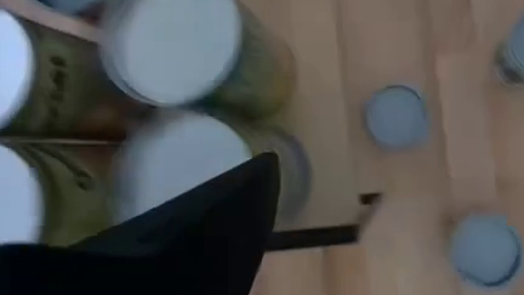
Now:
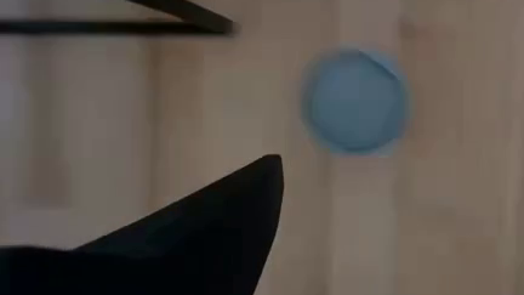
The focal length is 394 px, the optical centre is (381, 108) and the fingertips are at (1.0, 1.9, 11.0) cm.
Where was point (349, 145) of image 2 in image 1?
[488, 280]
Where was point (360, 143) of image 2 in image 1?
[495, 278]
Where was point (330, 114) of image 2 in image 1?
[472, 264]
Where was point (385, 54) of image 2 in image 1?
[490, 208]
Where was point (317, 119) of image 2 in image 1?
[464, 268]
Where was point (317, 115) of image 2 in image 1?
[463, 266]
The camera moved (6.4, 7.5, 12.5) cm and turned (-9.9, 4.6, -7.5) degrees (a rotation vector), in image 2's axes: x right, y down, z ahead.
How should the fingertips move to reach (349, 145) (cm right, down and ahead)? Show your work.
Same point in image 1: (488, 280)
Lens distortion: small
Without the rotation = (488, 280) rotated by (9.9, -4.6, 7.5) degrees = (432, 211)
Parallax in x = 432 − 349 = 83 px
Pixels from centre = 432 − 381 = 51 px
Depth = (focal length × move right − pixels from centre × move ahead) / parallax = (394 × 6.4 − 51 × 12.5) / 83 = (2521.6 − 637.5) / 83 = 1884.1 / 83 = 22.7 cm
Right of the camera = (x − centre x) × depth / focal length = (349 − 381) × 22.7 / 394 = -1.8 cm
Down from the camera = (y − centre y) × depth / focal length = (145 − 108) × 22.7 / 394 = 2.1 cm
Offset = (right, down, depth) − fingertips = (-1.8, 2.1, 22.7) − (1.0, 1.9, 11.0) = (-2.8, 0.2, 11.7) cm
Would the fingertips close on that exact spot? no
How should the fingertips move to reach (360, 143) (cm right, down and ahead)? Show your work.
Same point in image 1: (495, 278)
Lens distortion: small
Without the rotation = (495, 278) rotated by (9.9, -4.6, 7.5) degrees = (439, 210)
Parallax in x = 439 − 360 = 79 px
Pixels from centre = 439 − 381 = 58 px
Depth = (focal length × move right − pixels from centre × move ahead) / parallax = (394 × 6.4 − 58 × 12.5) / 79 = (2521.6 − 725) / 79 = 1796.6 / 79 = 22.7 cm
Right of the camera = (x − centre x) × depth / focal length = (360 − 381) × 22.7 / 394 = -1.2 cm
Down from the camera = (y − centre y) × depth / focal length = (143 − 108) × 22.7 / 394 = 2.0 cm
Offset = (right, down, depth) − fingertips = (-1.2, 2.0, 22.7) − (1.0, 1.9, 11.0) = (-2.2, 0.1, 11.7) cm
Would the fingertips close on that exact spot? no
